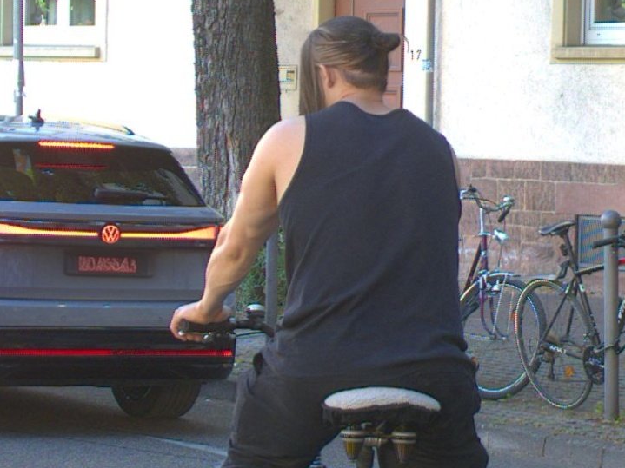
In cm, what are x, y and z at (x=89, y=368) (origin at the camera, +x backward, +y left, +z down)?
(-1405, 105, 63)

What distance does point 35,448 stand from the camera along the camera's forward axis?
13770mm

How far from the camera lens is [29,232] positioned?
1399 cm

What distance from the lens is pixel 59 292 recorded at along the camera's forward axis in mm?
14011

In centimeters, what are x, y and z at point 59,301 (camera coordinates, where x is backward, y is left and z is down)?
(-1400, 118, 32)

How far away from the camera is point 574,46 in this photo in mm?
22791

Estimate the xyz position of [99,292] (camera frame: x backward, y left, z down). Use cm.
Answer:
(-1408, 100, 27)

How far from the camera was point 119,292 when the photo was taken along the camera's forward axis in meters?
14.2

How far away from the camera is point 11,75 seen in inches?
1087

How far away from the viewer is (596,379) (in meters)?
14.9

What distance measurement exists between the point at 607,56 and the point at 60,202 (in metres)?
8.99

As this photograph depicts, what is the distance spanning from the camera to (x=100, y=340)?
14089 millimetres

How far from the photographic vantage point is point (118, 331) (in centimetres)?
1405
